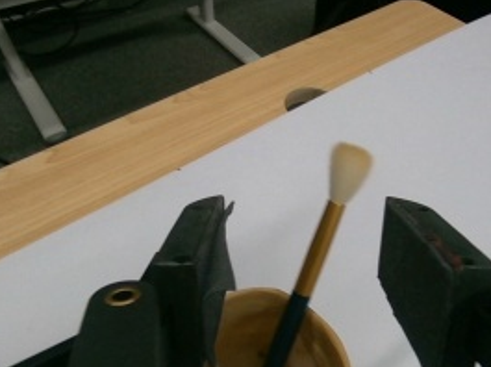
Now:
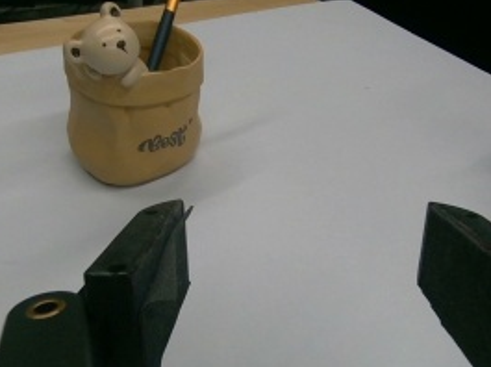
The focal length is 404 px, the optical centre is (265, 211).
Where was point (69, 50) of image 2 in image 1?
out of view
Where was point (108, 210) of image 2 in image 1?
out of view
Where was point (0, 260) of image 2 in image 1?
out of view
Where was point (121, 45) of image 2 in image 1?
out of view
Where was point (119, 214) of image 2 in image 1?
out of view
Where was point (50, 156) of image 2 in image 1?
out of view
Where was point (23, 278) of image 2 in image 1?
out of view
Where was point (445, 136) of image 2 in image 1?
out of view
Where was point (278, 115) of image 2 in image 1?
hidden
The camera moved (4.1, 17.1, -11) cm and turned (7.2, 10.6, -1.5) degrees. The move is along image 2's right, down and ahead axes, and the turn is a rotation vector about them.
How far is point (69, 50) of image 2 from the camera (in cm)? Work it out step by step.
Same point in image 1: out of view, so can't triangulate
Depth by eye ≈ 18.8 cm
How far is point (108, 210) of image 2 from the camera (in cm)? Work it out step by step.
Same point in image 1: out of view, so can't triangulate
Depth by eye ≈ 24.4 cm
